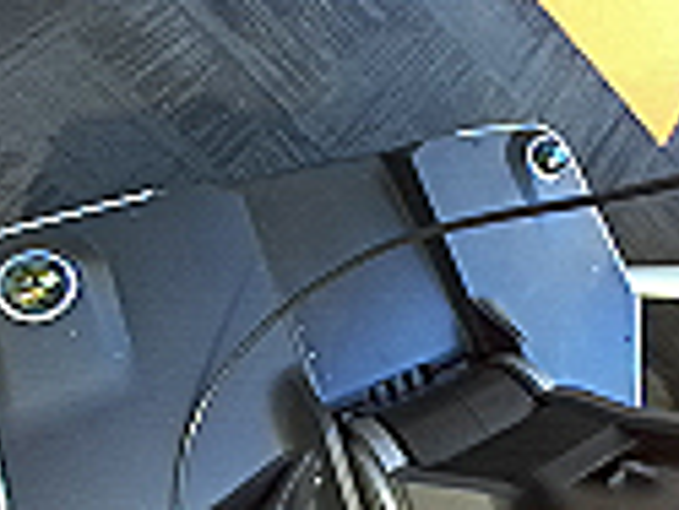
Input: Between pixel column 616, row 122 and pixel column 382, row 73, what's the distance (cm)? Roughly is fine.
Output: 56 centimetres
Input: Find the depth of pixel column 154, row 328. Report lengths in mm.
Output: 404 millimetres
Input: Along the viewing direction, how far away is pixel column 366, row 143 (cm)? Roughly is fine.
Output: 81 centimetres
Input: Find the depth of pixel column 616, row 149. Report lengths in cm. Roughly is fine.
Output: 101 centimetres
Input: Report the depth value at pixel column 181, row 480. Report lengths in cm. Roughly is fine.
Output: 37 centimetres
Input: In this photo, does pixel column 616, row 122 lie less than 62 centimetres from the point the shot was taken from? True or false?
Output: false
